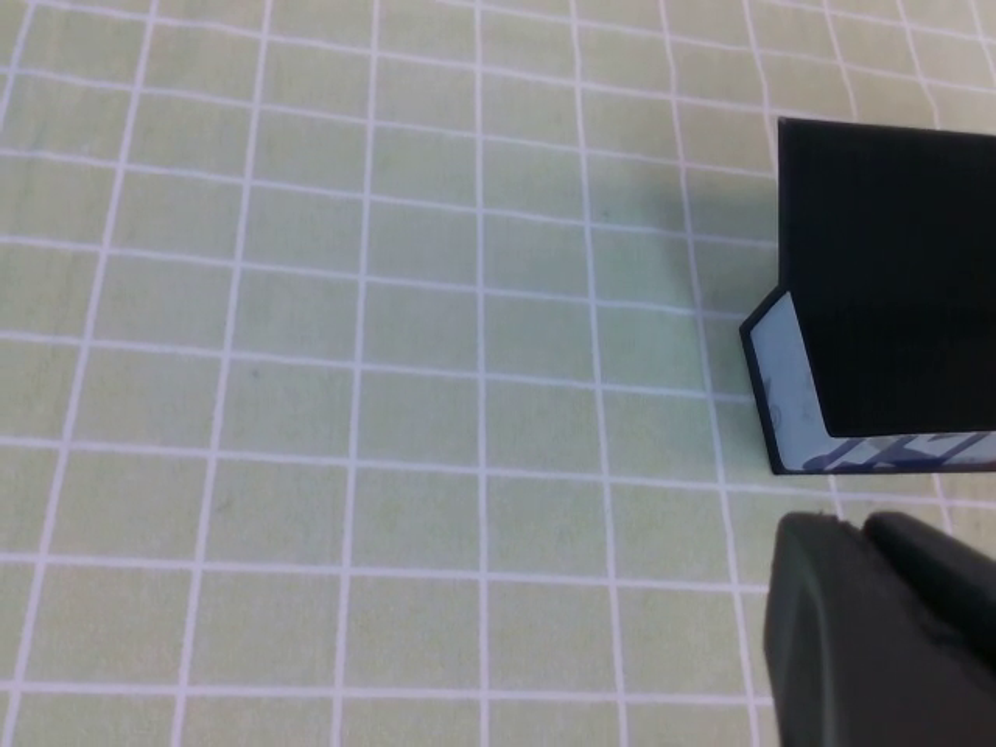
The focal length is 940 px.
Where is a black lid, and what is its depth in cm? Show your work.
Pixel: (887, 209)
Endpoints: (887, 128), (887, 433)
Span in pixels = 433 - 128 = 305 px
Real span ≈ 12.4 cm
Depth = focal length × real span / span in pixels = 940 × 12.4 / 305 = 38.2 cm
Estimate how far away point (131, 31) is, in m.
0.401
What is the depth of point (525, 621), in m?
0.325
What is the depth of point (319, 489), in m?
0.330
